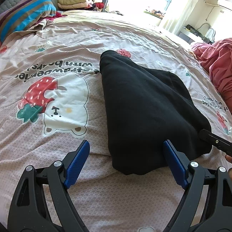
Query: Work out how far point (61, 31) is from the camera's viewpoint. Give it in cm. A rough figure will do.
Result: approximately 34 centimeters
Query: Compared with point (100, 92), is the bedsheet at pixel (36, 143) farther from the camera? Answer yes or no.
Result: no
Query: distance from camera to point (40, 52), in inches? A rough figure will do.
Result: approximately 9 inches
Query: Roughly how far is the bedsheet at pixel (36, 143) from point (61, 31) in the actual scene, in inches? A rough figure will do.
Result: approximately 19 inches
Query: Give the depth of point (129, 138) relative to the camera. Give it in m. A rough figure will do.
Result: approximately 0.11 meters
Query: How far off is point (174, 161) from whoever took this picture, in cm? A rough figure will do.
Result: approximately 8 centimeters
